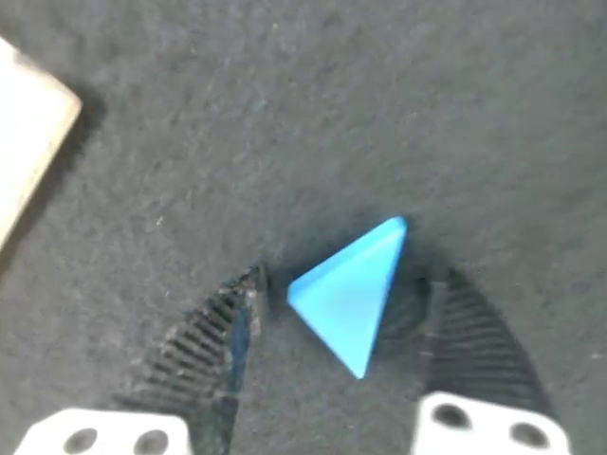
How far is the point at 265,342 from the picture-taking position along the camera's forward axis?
0.416 ft

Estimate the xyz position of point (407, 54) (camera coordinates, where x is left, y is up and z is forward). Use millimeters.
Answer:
(-24, 37, 95)

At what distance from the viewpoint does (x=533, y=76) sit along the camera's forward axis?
0.320 feet

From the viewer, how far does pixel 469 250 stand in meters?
0.116

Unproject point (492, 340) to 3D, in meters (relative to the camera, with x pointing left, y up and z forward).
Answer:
(-0.041, -0.025, 0.091)

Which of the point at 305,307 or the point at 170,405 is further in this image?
the point at 305,307

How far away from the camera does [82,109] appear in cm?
9.8

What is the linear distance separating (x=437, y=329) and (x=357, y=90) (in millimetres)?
57

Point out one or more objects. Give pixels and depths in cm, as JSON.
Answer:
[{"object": "square wooden tray", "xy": [29, 142], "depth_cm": 9.8}]

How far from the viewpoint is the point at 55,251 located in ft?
0.371

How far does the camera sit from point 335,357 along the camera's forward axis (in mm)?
130

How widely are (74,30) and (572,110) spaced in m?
0.113

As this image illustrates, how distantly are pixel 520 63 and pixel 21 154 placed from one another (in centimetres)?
11.5

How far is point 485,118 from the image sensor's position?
10.1 centimetres

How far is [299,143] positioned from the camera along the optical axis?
0.337 ft

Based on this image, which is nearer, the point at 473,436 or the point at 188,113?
the point at 473,436

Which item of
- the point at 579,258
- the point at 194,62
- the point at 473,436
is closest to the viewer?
the point at 473,436

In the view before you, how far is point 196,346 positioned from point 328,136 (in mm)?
56
